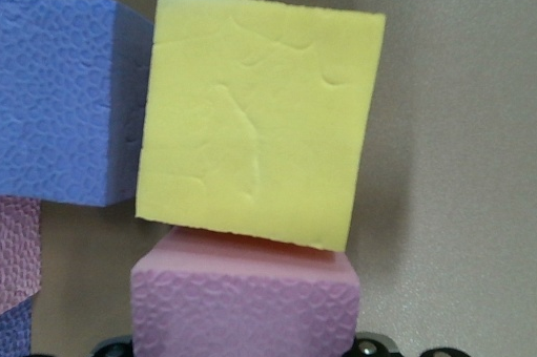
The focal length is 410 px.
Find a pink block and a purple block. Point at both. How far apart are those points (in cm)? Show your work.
Pink block: at (244, 326), depth ≈ 10.7 cm
Purple block: at (34, 101), depth ≈ 11.5 cm
Difference across the image ≈ 8.6 cm
Depth difference = 11.5 - 10.7 = 0.8 cm
Distance = √(difference across the image² + depth difference²) = √(8.6² + 0.8²) = 8.6 cm
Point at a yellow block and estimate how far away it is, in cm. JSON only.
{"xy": [259, 122], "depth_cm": 10.8}
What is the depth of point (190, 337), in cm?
10.8
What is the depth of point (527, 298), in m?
0.159
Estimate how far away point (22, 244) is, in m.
0.175
